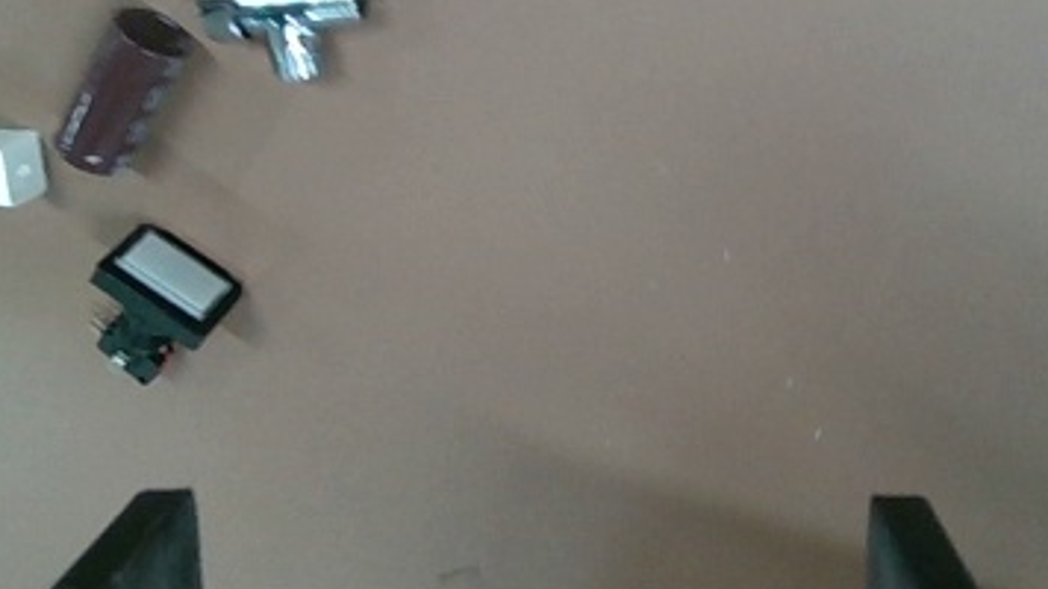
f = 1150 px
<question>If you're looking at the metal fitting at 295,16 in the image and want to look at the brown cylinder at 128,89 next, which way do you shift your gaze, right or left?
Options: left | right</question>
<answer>left</answer>
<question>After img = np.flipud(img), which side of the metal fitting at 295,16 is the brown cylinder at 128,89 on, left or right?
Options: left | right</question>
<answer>left</answer>
